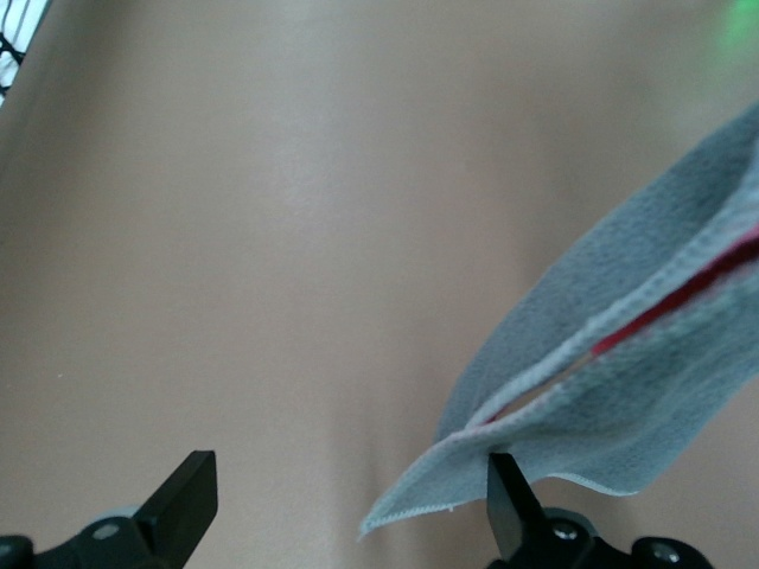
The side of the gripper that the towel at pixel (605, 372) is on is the right.
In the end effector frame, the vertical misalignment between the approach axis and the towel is 4.1 centimeters up.
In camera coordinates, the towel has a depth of 13.3 centimeters.
